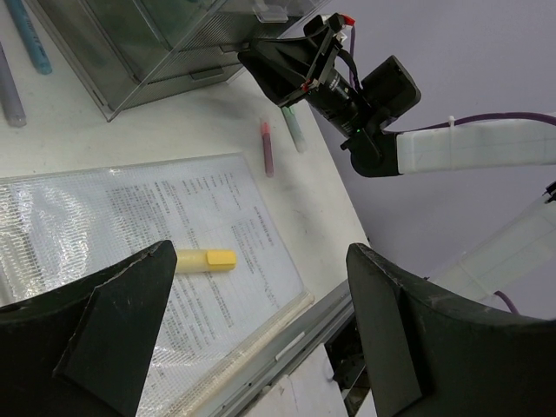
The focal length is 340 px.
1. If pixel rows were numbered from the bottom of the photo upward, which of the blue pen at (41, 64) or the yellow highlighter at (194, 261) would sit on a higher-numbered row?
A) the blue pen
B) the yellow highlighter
A
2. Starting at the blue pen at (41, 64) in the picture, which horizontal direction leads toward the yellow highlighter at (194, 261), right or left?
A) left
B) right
B
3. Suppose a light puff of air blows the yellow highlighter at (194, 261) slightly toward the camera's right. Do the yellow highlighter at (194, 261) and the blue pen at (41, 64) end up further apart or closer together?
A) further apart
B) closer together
A
